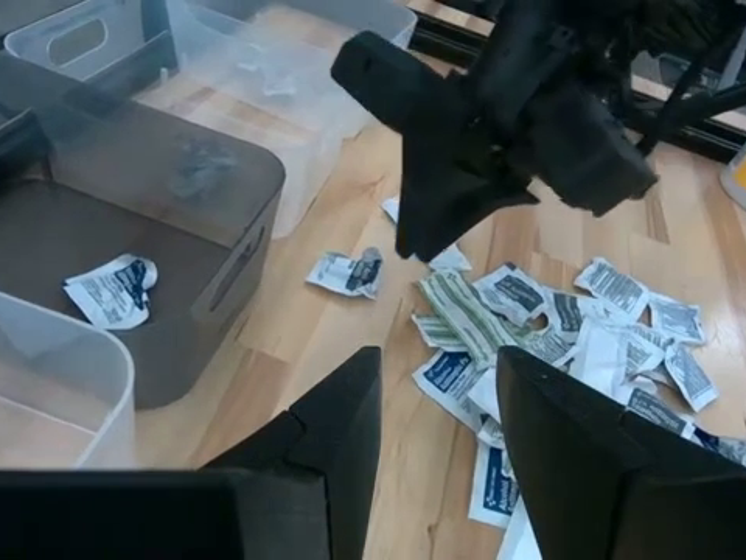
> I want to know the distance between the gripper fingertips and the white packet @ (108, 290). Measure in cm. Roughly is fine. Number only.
24
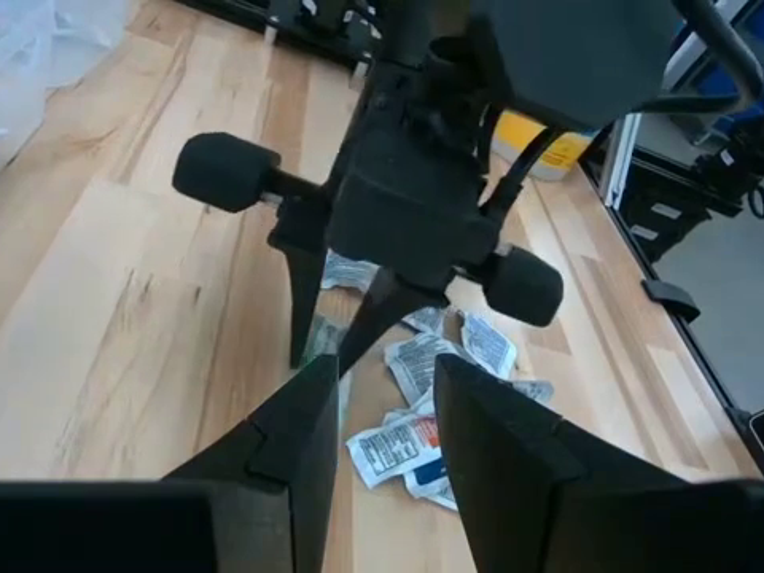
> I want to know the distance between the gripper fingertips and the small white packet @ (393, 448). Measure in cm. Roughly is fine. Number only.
17
